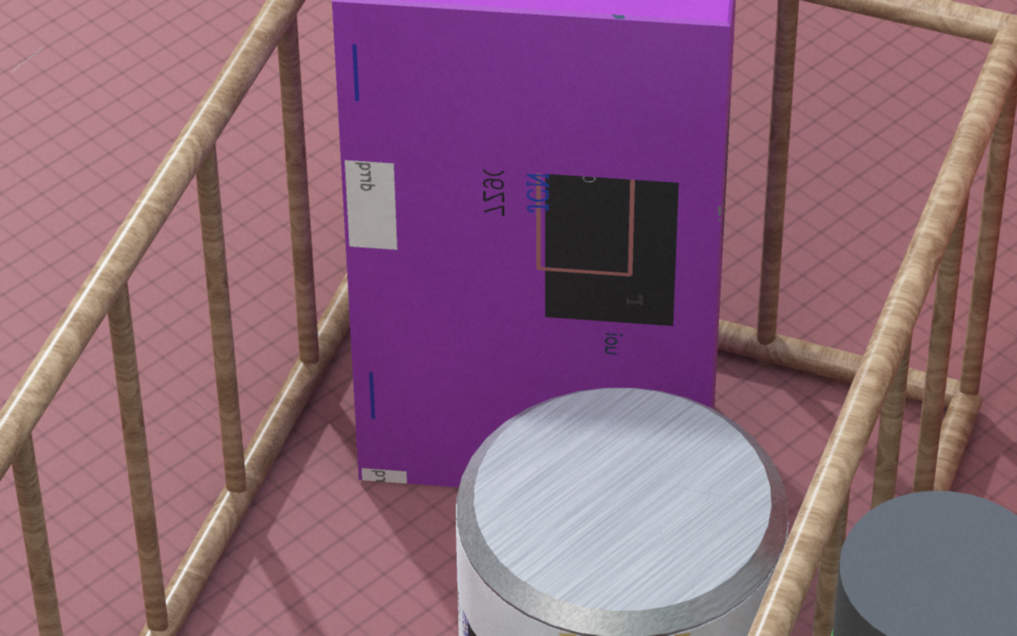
range the box at pixel (526, 211) to the surface at (628, 298): 3.8 centimeters
range the surface at (499, 389) to the surface at (896, 392): 13.3 centimeters
range the surface at (101, 282) to the surface at (227, 606): 14.1 centimeters
range the surface at (606, 508) to the surface at (830, 604): 5.5 centimeters
